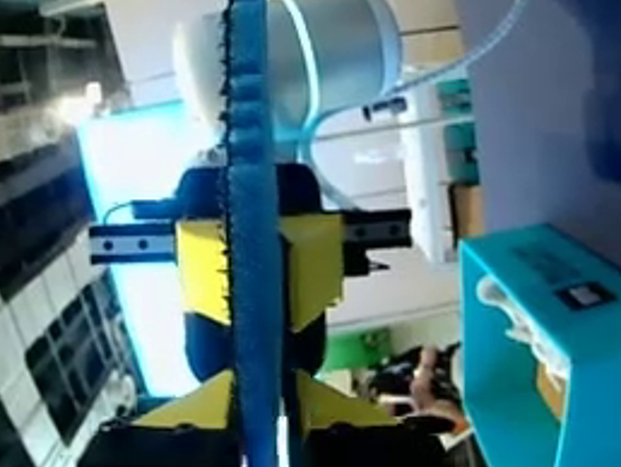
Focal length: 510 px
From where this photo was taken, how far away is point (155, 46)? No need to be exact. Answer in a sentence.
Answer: In camera coordinates, point (155, 46) has a depth of 205 cm.
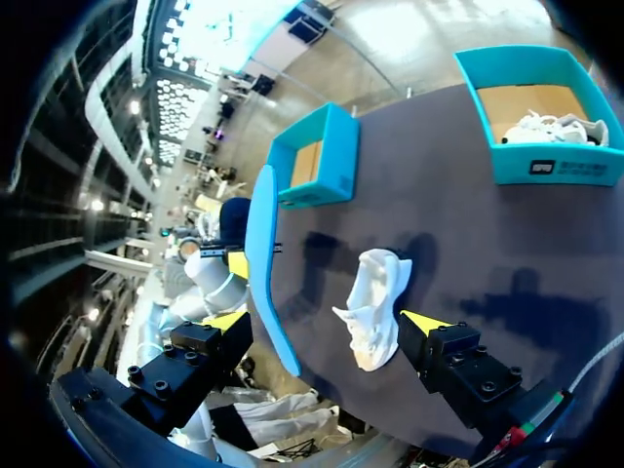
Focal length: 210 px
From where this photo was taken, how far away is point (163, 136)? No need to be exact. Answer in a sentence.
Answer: In camera coordinates, point (163, 136) has a depth of 458 cm.
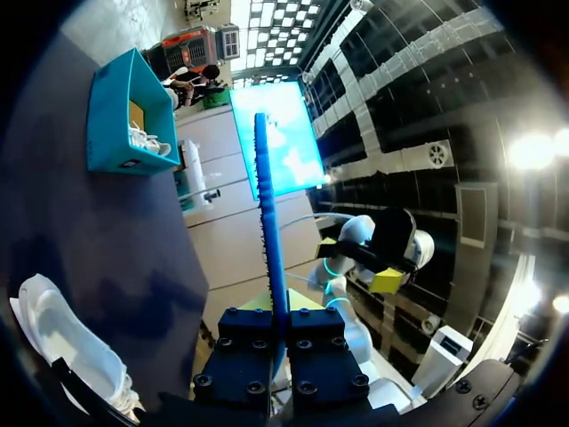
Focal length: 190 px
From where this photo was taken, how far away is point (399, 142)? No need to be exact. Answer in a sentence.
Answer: In camera coordinates, point (399, 142) has a depth of 398 cm.
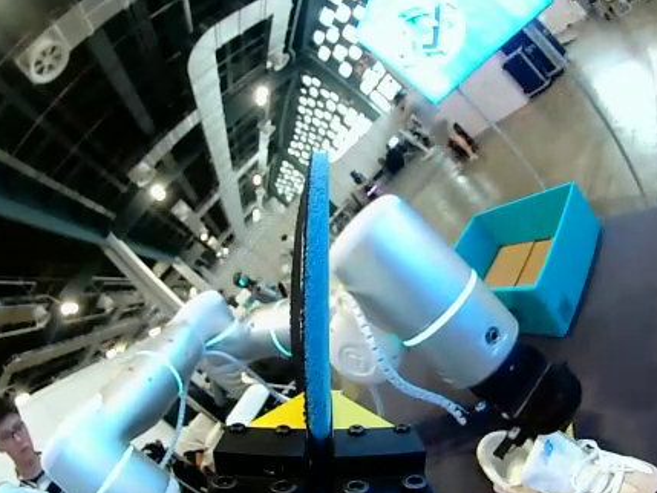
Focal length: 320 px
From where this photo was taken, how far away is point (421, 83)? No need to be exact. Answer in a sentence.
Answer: In camera coordinates, point (421, 83) has a depth of 160 cm.
